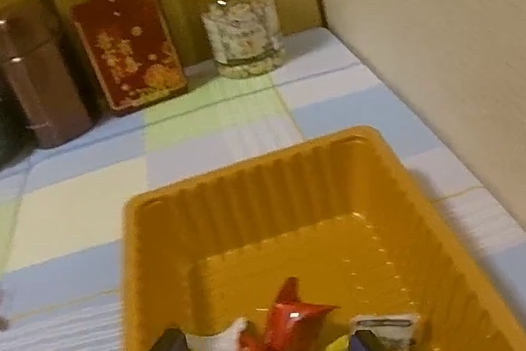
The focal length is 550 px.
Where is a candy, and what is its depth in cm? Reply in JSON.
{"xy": [295, 323], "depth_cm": 33.1}
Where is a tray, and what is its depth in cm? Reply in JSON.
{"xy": [331, 211], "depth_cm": 45.7}
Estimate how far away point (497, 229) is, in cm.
40.9
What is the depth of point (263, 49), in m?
0.698
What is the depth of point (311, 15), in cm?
79.2
